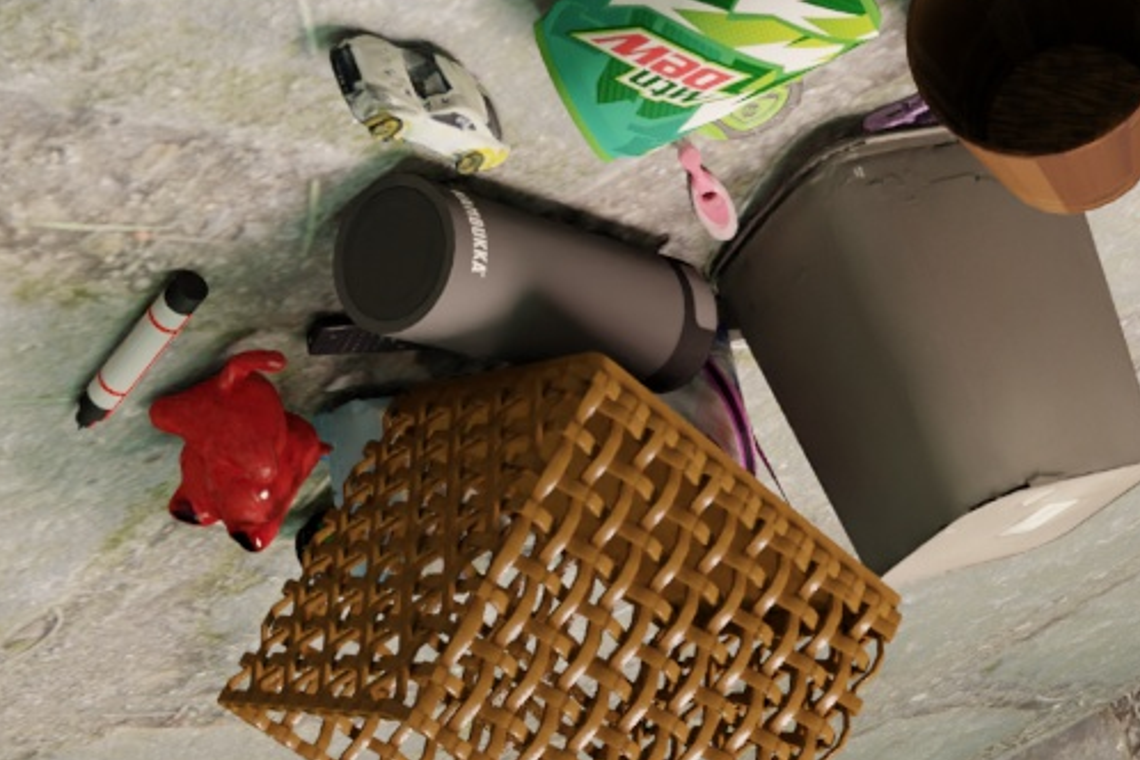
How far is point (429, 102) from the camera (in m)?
0.954
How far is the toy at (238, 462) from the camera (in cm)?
120.3
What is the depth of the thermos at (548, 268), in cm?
115.1
